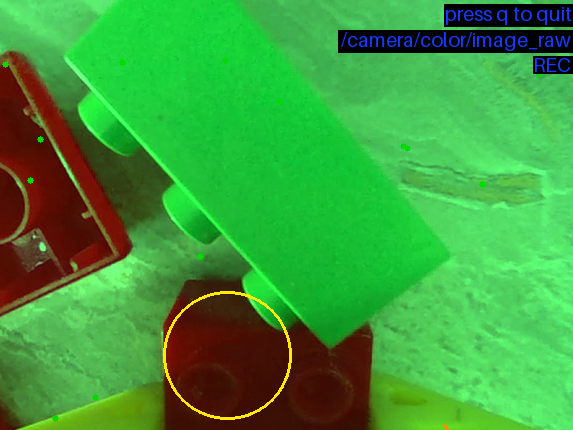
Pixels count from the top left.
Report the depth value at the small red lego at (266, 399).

Maybe 7.7 centimeters.

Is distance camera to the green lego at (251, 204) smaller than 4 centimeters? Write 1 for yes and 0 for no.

0

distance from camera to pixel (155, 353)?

Close to 10.0 centimeters.

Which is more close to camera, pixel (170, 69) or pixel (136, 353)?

Pixel (170, 69).

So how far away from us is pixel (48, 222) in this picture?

Approximately 7.5 centimeters.

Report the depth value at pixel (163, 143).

Around 5.9 centimeters.

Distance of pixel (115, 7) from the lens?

I'd estimate 5.6 centimeters.

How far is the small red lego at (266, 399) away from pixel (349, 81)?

About 5.3 centimeters apart.

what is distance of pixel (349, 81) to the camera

Maybe 8.7 centimeters.

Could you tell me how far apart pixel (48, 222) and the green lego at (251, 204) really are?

~3.5 centimeters

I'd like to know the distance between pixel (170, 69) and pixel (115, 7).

Just about 0.9 centimeters.

